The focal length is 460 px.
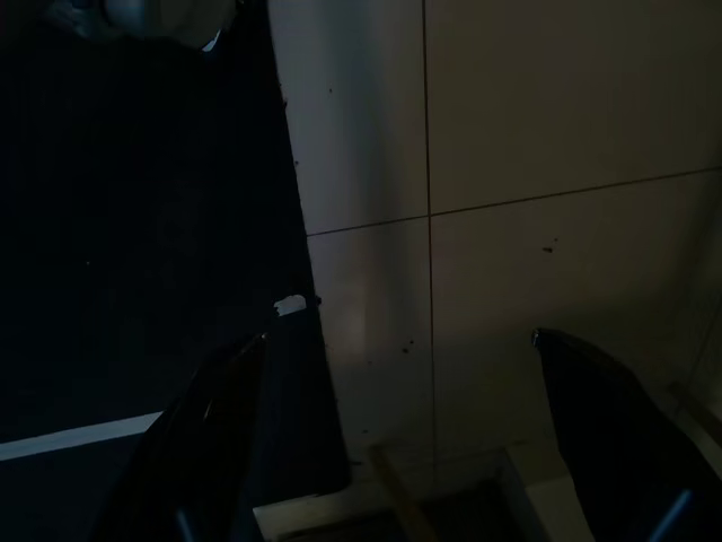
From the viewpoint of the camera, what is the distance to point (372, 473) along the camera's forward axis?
0.88 metres

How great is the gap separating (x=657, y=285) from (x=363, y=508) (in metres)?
0.71

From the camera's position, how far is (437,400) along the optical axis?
0.81 metres

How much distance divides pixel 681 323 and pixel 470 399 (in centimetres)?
42.1

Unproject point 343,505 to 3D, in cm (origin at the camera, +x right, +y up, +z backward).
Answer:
(-3.6, -47.9, -91.2)

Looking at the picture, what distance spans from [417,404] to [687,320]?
52.8 cm

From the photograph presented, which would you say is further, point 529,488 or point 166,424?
point 529,488

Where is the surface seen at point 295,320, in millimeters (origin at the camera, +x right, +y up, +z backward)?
(-110, -90, -760)

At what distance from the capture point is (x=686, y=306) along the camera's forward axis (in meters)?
0.84

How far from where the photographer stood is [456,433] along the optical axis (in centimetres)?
83.9

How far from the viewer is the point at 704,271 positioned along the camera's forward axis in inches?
32.46

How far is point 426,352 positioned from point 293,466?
352 mm

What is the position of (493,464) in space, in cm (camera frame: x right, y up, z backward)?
(25.6, -38.4, -88.2)

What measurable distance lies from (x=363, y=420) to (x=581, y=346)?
749 millimetres

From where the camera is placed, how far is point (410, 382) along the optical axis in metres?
0.79

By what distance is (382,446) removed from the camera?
81.9 centimetres

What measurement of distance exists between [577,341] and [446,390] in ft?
2.46

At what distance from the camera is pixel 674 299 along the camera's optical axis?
2.726ft

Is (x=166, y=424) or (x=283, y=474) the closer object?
(x=166, y=424)

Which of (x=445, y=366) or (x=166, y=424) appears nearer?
(x=166, y=424)

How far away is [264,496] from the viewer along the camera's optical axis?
886 mm
